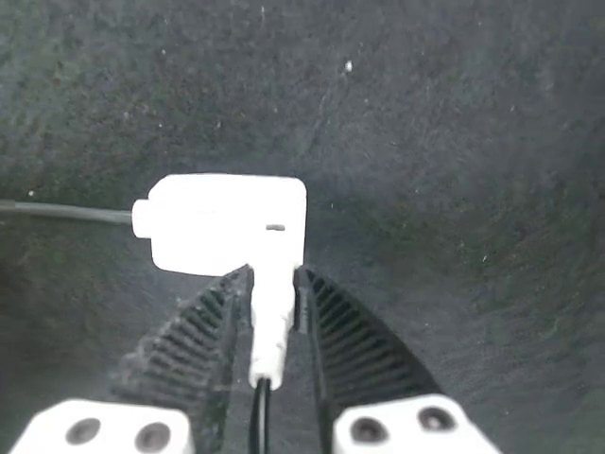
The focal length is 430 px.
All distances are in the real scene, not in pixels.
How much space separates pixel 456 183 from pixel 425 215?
0.014 metres

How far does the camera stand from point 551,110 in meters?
0.125

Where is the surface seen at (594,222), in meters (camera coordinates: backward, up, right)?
(-0.142, -0.001, 0.098)

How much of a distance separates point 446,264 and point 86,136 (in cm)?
12.8

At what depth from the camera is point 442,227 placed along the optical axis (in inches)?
5.76

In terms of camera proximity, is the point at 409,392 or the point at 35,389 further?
the point at 35,389

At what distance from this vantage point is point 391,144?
0.435 feet

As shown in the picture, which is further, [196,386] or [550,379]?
[550,379]

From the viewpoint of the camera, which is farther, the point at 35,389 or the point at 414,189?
the point at 35,389

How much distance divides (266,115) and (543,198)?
92mm

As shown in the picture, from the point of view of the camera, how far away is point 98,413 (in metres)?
0.075

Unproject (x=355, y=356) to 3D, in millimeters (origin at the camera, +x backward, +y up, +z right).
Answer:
(-92, -29, 13)

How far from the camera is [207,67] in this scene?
0.124 m

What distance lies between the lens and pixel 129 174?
0.467 ft

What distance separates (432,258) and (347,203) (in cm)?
3.8

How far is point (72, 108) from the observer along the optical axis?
5.20 inches

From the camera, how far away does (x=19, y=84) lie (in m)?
0.129

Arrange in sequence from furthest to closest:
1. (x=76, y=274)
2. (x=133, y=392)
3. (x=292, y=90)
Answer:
(x=76, y=274), (x=292, y=90), (x=133, y=392)

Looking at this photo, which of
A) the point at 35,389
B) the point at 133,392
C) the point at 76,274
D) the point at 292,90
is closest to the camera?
the point at 133,392

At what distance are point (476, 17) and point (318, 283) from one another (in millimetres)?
83

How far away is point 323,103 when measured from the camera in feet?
0.418

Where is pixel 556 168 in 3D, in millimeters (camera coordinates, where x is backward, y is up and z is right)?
(-134, 16, 80)

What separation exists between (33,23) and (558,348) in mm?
212
